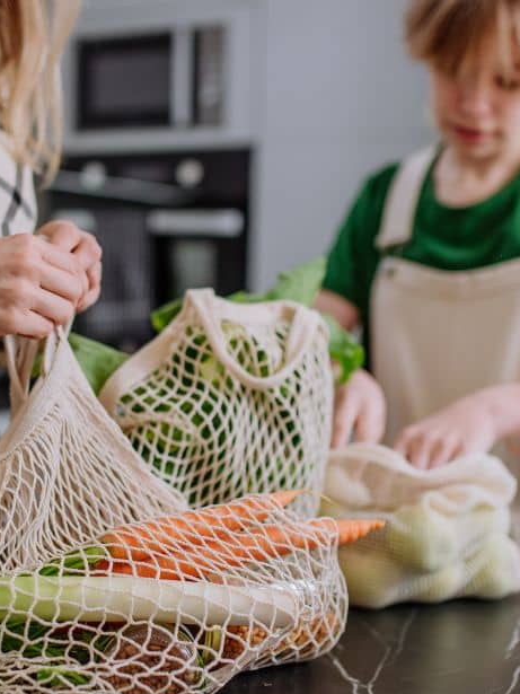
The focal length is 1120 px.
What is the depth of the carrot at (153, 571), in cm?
70.5
